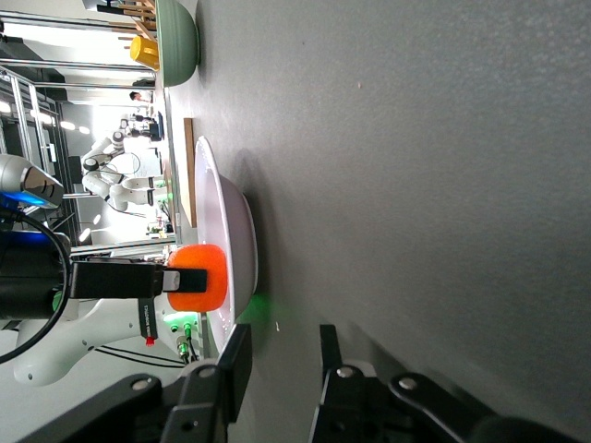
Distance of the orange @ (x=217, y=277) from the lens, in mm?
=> 334 mm
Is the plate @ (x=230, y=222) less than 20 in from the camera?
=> yes
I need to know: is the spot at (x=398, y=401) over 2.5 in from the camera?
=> yes
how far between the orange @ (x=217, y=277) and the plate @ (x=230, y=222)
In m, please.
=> 0.079 m
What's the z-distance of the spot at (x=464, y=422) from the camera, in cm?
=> 9.1 cm
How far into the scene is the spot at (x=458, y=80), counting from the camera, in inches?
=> 3.9 in
